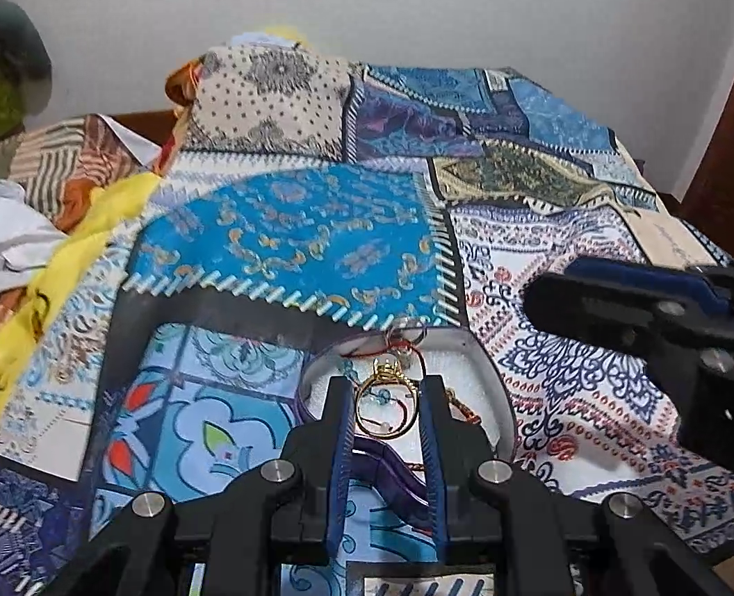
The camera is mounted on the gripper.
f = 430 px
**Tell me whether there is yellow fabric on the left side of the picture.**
Yes, there is yellow fabric on the left side.

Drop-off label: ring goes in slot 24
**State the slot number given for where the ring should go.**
slot 24

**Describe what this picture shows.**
A black gripper holds a gold-colored ring over an open container of small jewelry on a colorful patchwork cloth.

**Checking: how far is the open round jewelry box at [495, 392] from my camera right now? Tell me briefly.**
Looks like 7.7 in.

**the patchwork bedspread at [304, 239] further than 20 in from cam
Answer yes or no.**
No

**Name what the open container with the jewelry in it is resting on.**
a patterned patchwork cloth

